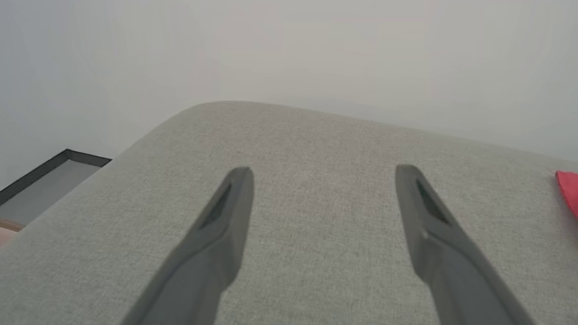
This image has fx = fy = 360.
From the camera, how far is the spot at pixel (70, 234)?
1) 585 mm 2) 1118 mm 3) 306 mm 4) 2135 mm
3) 306 mm
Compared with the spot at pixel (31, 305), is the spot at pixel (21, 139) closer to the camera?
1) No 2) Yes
1) No
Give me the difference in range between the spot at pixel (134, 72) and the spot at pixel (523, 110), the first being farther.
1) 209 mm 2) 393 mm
1) 209 mm
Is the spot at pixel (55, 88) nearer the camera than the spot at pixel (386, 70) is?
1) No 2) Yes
1) No
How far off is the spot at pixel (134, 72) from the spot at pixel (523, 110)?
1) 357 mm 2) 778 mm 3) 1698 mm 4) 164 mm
2) 778 mm
